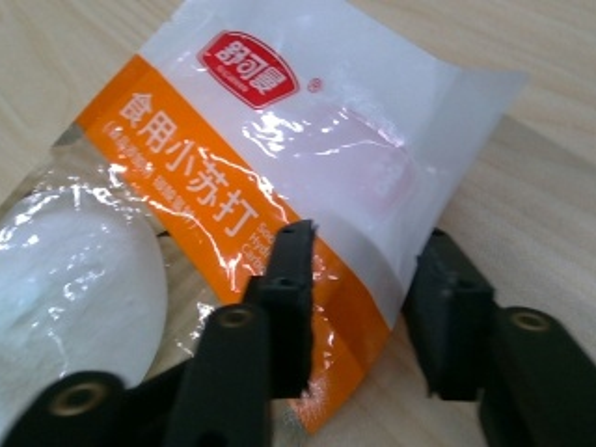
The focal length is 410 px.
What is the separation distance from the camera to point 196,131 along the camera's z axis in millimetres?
144

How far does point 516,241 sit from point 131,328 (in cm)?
12.2

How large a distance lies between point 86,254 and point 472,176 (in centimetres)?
13.1

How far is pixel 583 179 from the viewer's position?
11.8cm

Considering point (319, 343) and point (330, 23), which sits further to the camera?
point (330, 23)

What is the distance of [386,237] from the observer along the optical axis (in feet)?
0.315

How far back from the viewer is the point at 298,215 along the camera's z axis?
0.413ft

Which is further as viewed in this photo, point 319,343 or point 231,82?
point 231,82

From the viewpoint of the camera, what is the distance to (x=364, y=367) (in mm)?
97

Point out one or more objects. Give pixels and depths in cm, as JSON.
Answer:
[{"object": "plastic bag", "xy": [278, 176], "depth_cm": 13.1}]

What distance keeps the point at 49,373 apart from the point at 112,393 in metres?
0.090

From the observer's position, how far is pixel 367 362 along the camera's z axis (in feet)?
0.317

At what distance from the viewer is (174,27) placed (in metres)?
0.163

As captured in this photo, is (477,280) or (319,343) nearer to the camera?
(477,280)

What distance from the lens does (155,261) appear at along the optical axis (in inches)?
5.35

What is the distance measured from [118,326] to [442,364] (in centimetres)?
10.0

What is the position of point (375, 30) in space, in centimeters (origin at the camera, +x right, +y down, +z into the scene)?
(2.6, -6.5, 13.4)

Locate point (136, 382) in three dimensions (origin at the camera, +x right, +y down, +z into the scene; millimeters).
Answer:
(-49, 48, 124)
